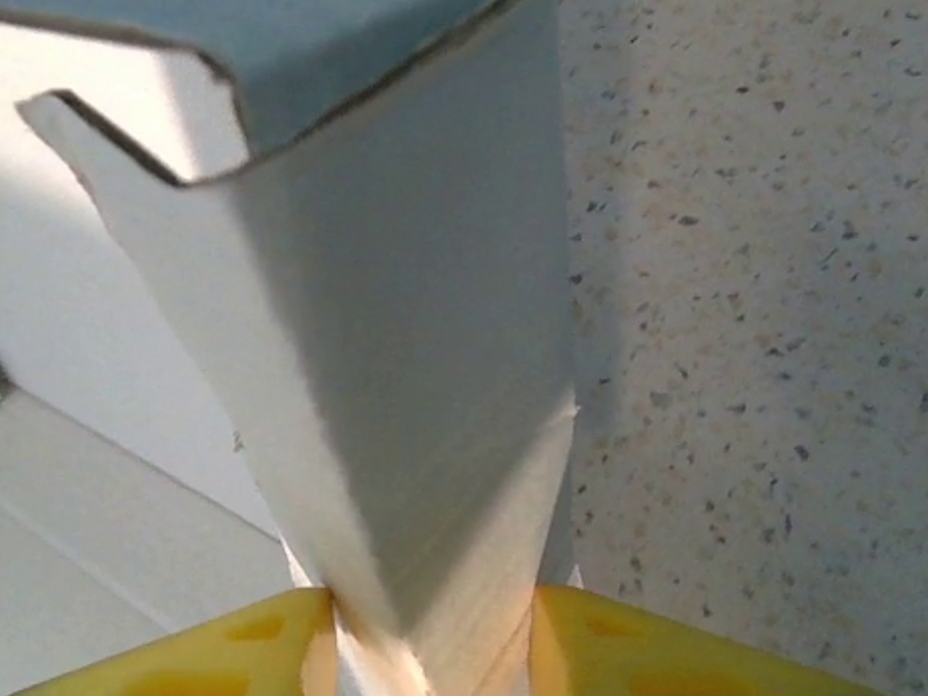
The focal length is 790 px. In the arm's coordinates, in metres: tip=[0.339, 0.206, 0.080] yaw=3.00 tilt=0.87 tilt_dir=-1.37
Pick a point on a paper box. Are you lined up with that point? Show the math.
Paper box: pixel (231, 187)
Going straight down, the gripper lands at: (431, 628)
Offset right in the picture: about 0.007 m, ignoring height (the point only appears left of the landing spot because of the viewpoint)
Offset up in the picture: about 0.029 m
Picture right, in the arm's axes = (cos(yaw), sin(yaw)) = (cos(3.00), sin(3.00)) = (-0.990, 0.141)
Picture up, in the arm's axes = (-sin(yaw), cos(yaw)) = (-0.141, -0.990)
Move = offset right * picture right + offset up * picture up = 0.007 * (-0.990, 0.141) + 0.029 * (-0.141, -0.990) = (-0.011, -0.028) m
New position = tip + move = (0.339, 0.206) + (-0.011, -0.028) = (0.328, 0.178) m
Length of the move = sqrt((-0.011)^2 + (-0.028)^2) = 0.030 m
Lined up (within 0.02 m)? 0.030 >= 0.02, so no
